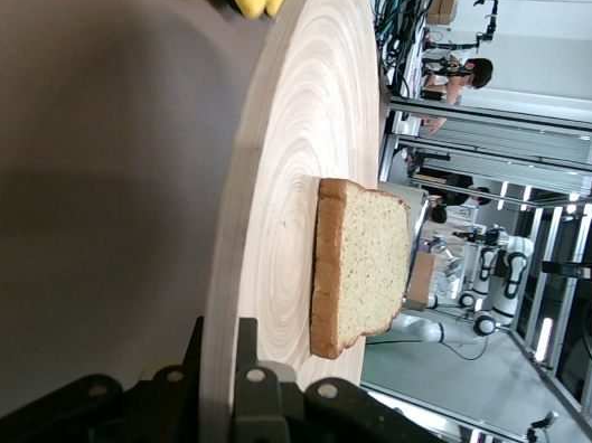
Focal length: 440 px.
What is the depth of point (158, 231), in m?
0.31
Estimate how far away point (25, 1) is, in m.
0.18
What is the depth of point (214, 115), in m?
0.36
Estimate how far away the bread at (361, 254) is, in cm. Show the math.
Real size ≈ 10.1 cm
Opposite edges: (355, 342), (367, 189)
Apparent size = sqrt((367 - 355)^2 + (342 - 189)^2) = 153 px
Depth = focal length * real size / apparent size = 440 * 10.1 / 153 = 29.0 cm
